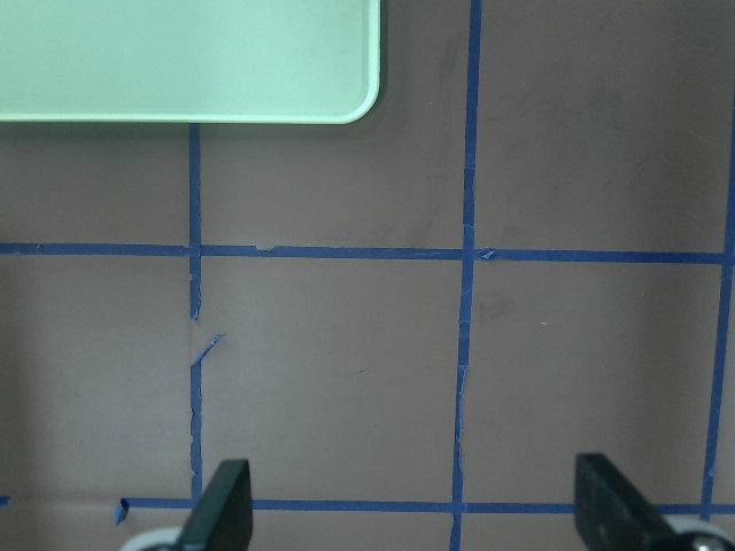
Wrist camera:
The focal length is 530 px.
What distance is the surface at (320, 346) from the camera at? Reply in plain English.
That's 48.3 cm.

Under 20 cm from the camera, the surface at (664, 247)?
no

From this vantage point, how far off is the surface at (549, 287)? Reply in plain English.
48.0 cm from the camera.

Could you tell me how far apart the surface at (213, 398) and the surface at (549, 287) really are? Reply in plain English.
Around 32.1 cm, point to point.

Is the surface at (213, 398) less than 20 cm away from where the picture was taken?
no

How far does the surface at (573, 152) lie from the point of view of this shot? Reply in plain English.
The surface at (573, 152) sits about 46.8 cm away.

